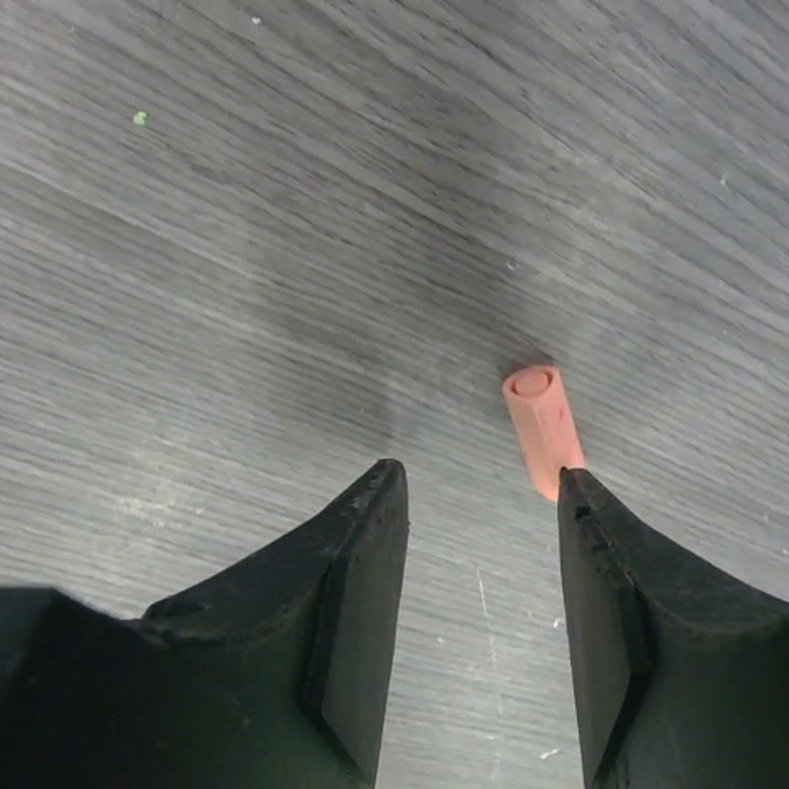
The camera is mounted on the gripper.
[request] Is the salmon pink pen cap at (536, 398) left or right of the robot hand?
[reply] Right.
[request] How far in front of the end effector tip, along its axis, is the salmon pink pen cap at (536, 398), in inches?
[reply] About 0.5 in.
